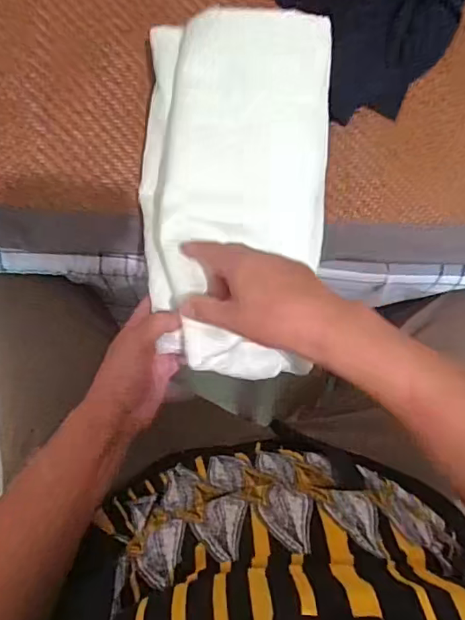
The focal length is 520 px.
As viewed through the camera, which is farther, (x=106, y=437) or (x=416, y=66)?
(x=416, y=66)

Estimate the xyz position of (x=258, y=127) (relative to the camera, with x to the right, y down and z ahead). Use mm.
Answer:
(24, -170, 481)

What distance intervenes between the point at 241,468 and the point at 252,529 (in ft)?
0.341

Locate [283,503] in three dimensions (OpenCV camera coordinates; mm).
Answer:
(31, 116, 309)

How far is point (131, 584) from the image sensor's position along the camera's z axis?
288mm

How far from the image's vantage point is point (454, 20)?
1.882ft

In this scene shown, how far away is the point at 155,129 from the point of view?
0.515 metres

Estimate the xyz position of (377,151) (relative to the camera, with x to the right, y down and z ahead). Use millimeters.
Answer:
(158, -173, 565)

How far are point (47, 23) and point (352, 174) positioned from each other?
362mm

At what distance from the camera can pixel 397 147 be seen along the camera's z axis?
56.9 centimetres

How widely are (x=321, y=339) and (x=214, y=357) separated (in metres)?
0.126

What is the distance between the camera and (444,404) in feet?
1.028

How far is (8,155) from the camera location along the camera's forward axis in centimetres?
51.9

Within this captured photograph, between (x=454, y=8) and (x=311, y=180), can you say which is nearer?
(x=311, y=180)

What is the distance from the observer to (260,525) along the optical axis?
11.55 inches

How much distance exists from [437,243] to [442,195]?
0.178 feet

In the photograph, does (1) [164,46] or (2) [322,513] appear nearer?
(2) [322,513]

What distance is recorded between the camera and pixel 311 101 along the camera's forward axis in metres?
0.495

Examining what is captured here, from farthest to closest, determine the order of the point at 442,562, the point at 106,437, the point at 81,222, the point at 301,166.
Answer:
the point at 81,222, the point at 301,166, the point at 106,437, the point at 442,562

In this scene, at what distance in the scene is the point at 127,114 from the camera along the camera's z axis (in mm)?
548

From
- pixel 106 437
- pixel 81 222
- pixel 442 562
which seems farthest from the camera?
pixel 81 222

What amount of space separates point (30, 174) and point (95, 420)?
0.905ft

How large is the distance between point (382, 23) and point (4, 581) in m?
0.611
